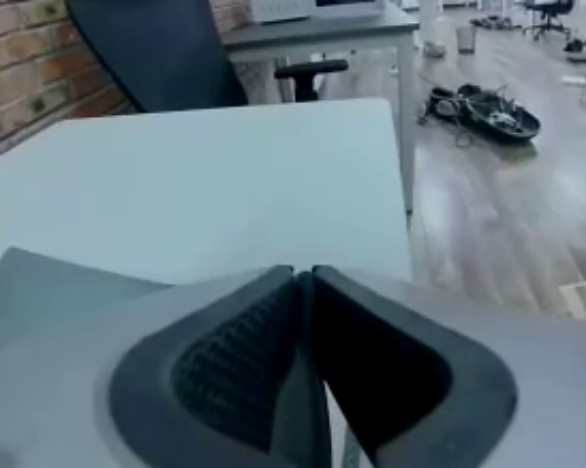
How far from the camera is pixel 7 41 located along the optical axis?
0.418 metres

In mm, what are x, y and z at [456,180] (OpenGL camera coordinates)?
(762, 211, -1414)

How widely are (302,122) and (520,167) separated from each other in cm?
146.7

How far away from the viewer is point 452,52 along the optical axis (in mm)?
2950

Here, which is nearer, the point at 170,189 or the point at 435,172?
the point at 170,189

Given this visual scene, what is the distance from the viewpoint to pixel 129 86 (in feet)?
1.954

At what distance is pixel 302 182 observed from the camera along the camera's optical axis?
277mm

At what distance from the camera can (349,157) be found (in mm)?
295

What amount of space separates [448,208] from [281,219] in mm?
1234

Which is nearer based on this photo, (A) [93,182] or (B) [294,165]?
(B) [294,165]

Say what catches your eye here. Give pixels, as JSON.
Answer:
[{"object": "grey book", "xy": [33, 302]}]

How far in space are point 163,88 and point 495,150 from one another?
62.87 inches

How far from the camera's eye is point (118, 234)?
262 mm

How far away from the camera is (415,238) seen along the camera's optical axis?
4.020ft

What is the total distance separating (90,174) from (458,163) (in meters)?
1.592

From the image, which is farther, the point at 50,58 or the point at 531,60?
the point at 531,60

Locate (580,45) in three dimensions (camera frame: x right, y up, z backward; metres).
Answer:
(2.851, 1.551, -2.125)

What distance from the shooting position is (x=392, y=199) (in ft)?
0.788
